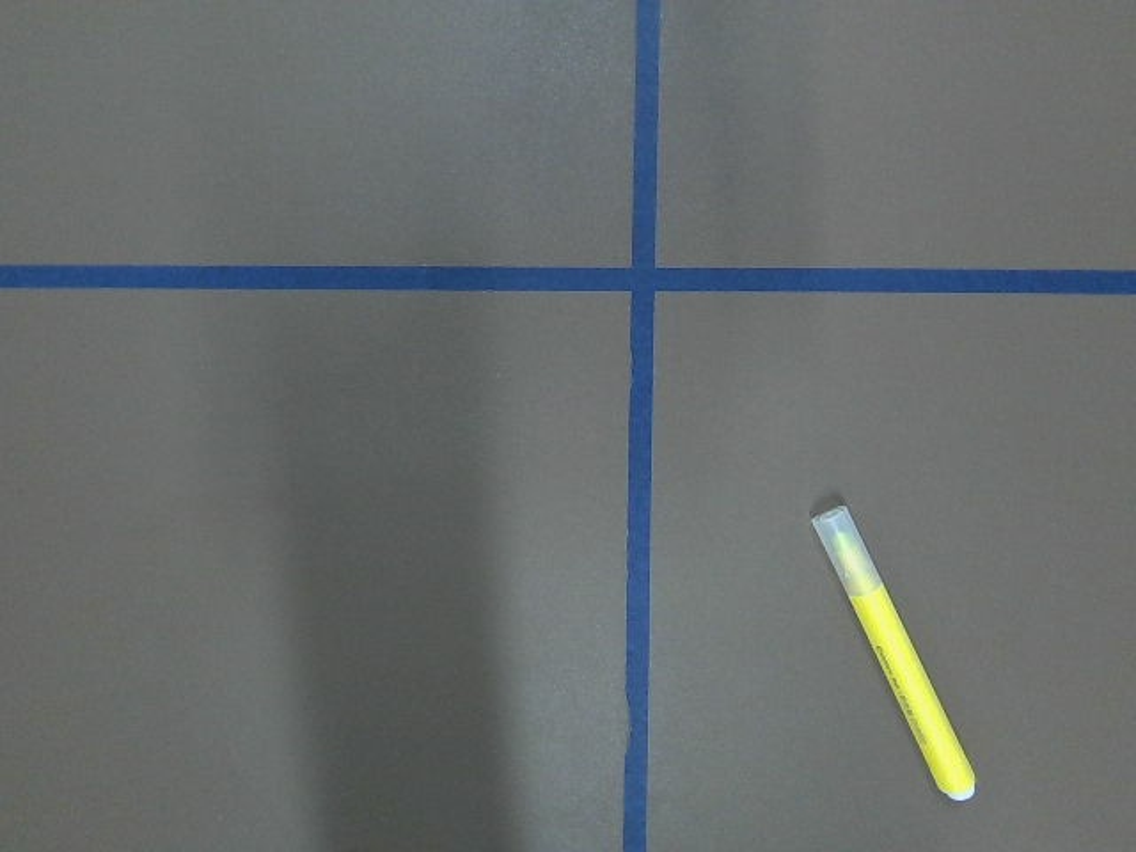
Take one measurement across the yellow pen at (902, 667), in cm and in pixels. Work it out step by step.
Real span ≈ 13.7 cm
Edges: (828, 512), (965, 799)
Span in pixels = √((965 − 828)² + (799 − 512)²) = 318 px
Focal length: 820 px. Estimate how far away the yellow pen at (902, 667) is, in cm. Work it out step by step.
Depth = focal length × real span / span in pixels = 820 × 13.7 / 318 = 35.3 cm
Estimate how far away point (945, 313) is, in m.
0.349
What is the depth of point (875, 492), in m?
0.353
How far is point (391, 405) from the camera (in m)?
0.356
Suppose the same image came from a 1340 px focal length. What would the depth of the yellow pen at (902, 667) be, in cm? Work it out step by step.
Depth = focal length × real span / span in pixels = 1340 × 13.7 / 318 = 57.7 cm
